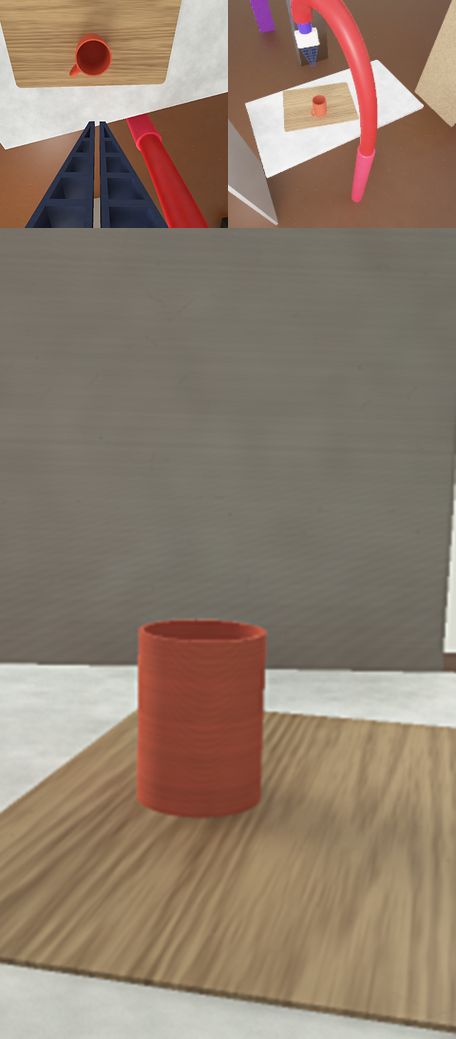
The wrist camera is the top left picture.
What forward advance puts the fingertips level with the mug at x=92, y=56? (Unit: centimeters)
34.1 centimeters from the fingertips.
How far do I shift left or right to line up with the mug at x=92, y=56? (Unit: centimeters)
1.4 centimeters left to line up with the mug at x=92, y=56.
